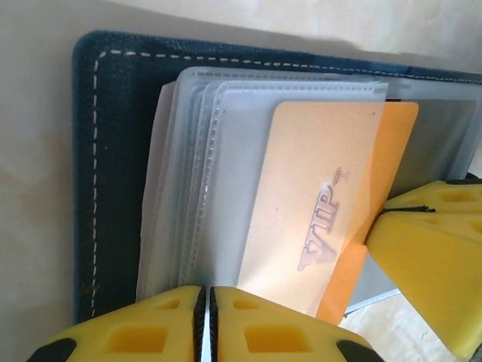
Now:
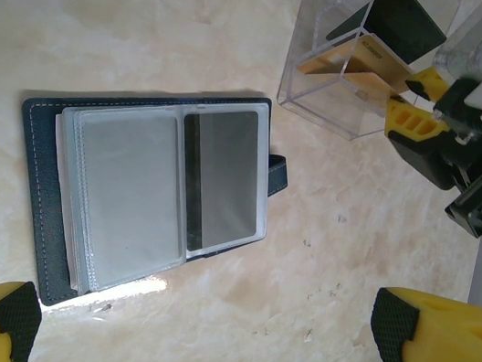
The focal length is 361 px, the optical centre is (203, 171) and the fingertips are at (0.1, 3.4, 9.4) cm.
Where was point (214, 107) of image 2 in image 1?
[422, 87]
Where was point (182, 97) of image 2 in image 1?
[375, 61]
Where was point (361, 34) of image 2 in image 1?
out of view
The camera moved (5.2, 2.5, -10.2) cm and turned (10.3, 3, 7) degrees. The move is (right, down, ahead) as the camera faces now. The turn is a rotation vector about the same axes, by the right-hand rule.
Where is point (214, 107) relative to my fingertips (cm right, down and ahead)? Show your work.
Same point in image 1: (422, 87)
Lens distortion: small
Without the rotation = (422, 87) rotated by (-10.3, -3, -7) degrees = (384, 131)
Shift in x = 384 − 214 = 170 px
Pixels from centre = 384 − 203 = 181 px
Depth = (focal length × move right − pixels from centre × move ahead) ÷ shift = (361 × 5.2 − 181 × (-10.2)) ÷ 170 = (1877.2 − (-1846.2)) ÷ 170 = 3723.4 ÷ 170 = 21.9 cm
Right of the camera = (x − centre x) × depth ÷ focal length = (214 − 203) × 21.9 ÷ 361 = 0.7 cm
Down from the camera = (y − centre y) × depth ÷ focal length = (107 − 171) × 21.9 ÷ 361 = -3.9 cm
From the fingertips = (right, down, depth) − fingertips = (0.7, -3.9, 21.9) − (0.1, 3.4, 9.4) = (0.6, -7.3, 12.5) cm
Between the fingers? no
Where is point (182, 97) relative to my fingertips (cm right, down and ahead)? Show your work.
Same point in image 1: (375, 61)
Lens distortion: small
Without the rotation = (375, 61) rotated by (-10.3, -3, -7) degrees = (336, 113)
Shift in x = 336 − 182 = 154 px
Pixels from centre = 336 − 203 = 133 px
Depth = (focal length × move right − pixels from centre × move ahead) ÷ shift = (361 × 5.2 − 133 × (-10.2)) ÷ 154 = (1877.2 − (-1356.6)) ÷ 154 = 3233.8 ÷ 154 = 21.0 cm
Right of the camera = (x − centre x) × depth ÷ focal length = (182 − 203) × 21.0 ÷ 361 = -1.2 cm
Down from the camera = (y − centre y) × depth ÷ focal length = (97 − 171) × 21.0 ÷ 361 = -4.3 cm
From the fingertips = (right, down, depth) − fingertips = (-1.2, -4.3, 21.0) − (0.1, 3.4, 9.4) = (-1.3, -7.7, 11.6) cm
Between the fingers? no
